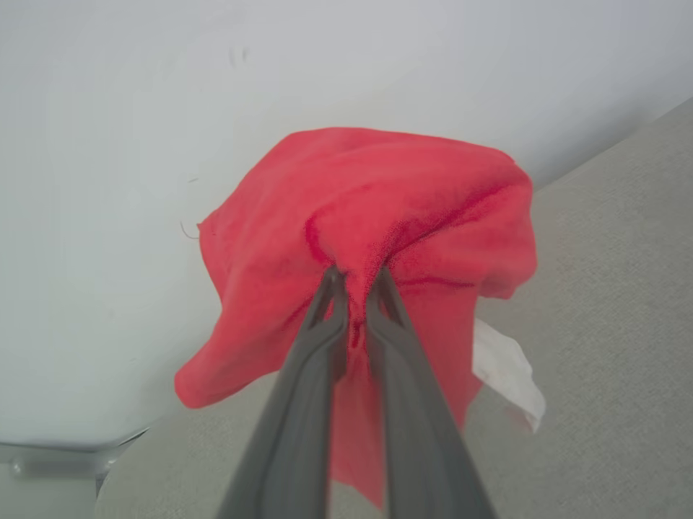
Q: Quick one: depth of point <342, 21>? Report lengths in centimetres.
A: 30.9 cm
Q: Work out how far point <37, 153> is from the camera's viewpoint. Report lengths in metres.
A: 0.316 m
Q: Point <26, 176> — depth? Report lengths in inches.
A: 12.9 in
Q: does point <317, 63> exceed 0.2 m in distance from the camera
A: Yes
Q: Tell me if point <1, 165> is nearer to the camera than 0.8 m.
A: Yes
